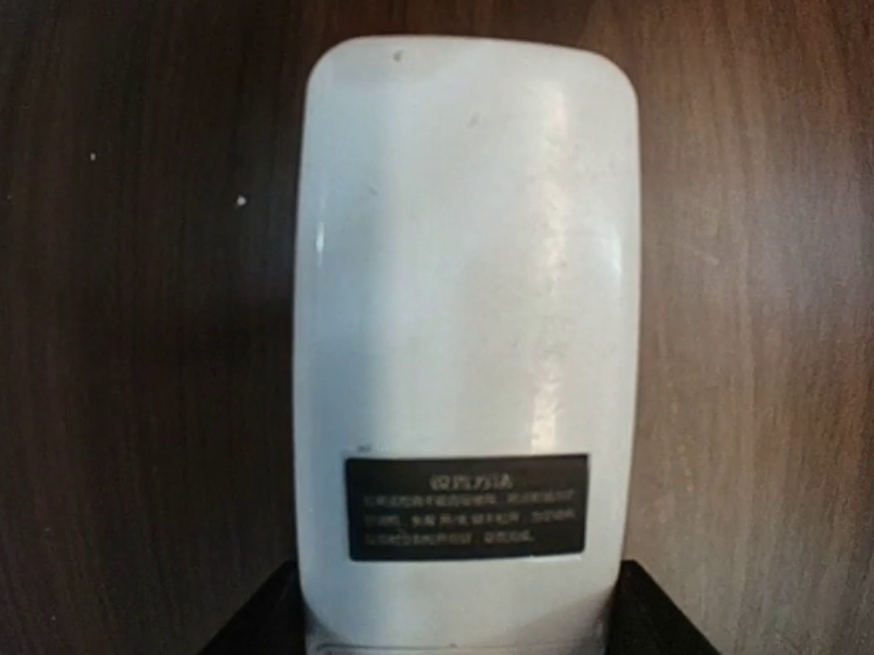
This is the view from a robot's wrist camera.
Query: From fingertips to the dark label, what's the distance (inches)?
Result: 1.1
